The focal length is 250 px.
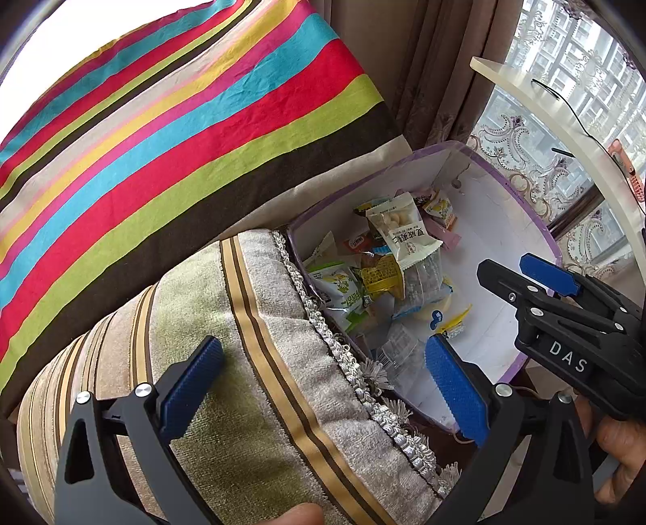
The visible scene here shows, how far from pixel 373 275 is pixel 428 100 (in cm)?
73.2

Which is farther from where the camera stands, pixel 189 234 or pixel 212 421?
pixel 189 234

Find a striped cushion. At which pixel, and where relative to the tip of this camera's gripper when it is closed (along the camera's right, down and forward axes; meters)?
[162, 141], offset (-0.203, -0.193, 0.103)

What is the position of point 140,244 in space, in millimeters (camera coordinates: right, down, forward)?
(-167, -22, 180)

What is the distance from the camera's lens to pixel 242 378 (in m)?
0.10

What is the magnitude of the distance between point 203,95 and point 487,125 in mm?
1063

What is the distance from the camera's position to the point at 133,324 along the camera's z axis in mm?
114

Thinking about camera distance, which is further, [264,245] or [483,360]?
[483,360]

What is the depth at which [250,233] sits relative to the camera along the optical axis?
19.0 cm

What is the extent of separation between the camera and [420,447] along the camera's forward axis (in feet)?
0.31

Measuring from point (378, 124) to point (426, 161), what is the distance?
112 millimetres

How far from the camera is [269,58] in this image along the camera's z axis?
245mm

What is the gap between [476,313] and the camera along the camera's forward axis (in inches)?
12.22

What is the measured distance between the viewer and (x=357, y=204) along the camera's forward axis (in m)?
0.29

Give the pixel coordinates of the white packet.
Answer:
(404, 230)

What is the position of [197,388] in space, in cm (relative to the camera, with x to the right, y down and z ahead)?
(-5.0, 4.7, 8.0)

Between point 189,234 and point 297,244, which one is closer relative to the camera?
point 189,234

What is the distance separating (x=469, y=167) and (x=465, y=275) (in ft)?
0.55

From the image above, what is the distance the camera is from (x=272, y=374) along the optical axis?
0.342 ft
